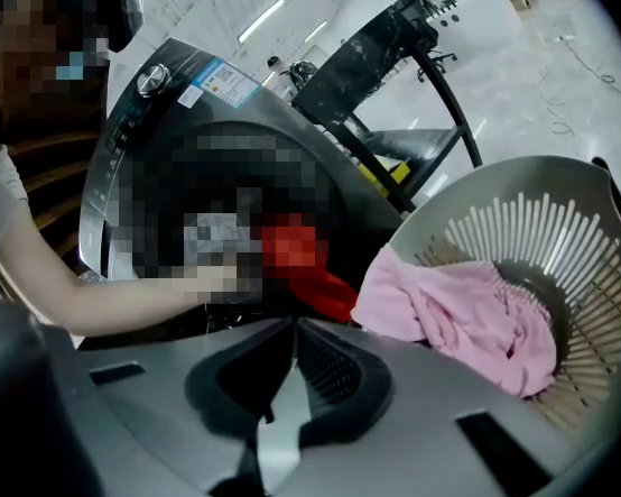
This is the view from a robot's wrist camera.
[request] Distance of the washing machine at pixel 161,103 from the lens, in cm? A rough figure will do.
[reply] ~17 centimeters
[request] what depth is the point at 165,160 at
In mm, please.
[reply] ~217 millimeters
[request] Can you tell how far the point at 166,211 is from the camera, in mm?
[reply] ~262 millimeters
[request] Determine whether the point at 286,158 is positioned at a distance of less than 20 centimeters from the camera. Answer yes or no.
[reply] no
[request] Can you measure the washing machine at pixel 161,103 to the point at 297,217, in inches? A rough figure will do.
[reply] ~13 inches
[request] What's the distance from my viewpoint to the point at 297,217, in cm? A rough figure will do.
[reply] ~35 centimeters
